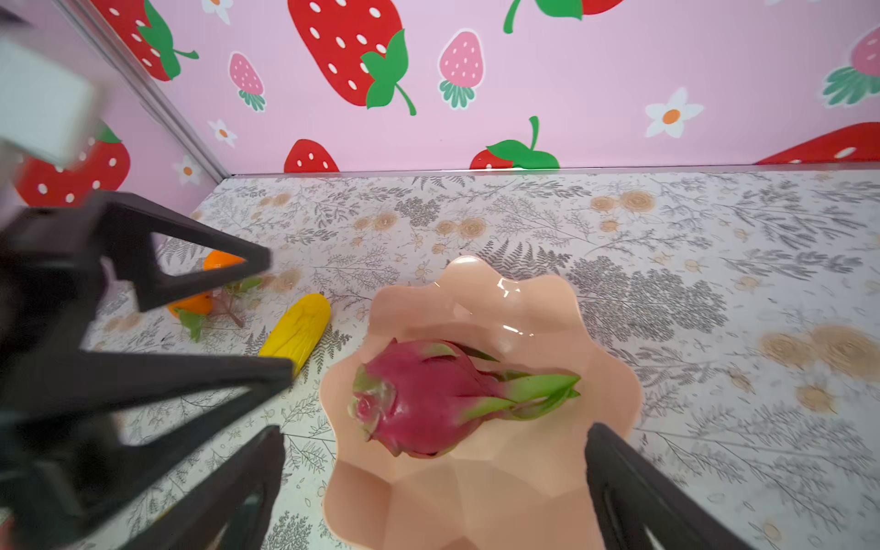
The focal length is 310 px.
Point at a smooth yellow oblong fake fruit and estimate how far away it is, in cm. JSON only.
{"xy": [291, 342], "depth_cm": 35.0}
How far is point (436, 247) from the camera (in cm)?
43.8
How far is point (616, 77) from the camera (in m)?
0.390
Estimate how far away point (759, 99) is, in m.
0.363
